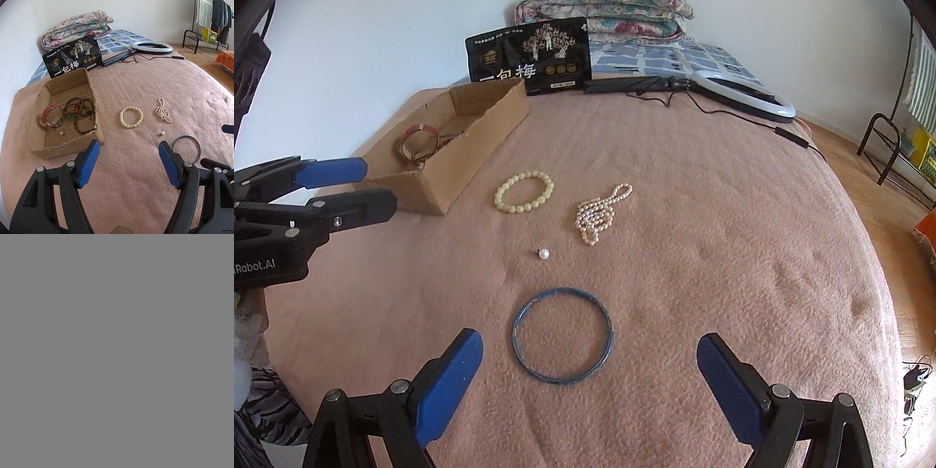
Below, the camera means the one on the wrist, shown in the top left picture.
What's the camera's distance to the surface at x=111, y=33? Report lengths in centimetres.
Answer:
107.1 centimetres
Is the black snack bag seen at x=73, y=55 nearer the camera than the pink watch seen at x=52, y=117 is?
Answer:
no
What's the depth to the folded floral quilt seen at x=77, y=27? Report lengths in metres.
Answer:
0.750 metres
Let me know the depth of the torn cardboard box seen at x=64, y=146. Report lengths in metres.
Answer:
0.180 metres
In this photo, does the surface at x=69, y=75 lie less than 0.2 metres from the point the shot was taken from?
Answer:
no
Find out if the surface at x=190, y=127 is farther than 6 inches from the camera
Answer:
yes
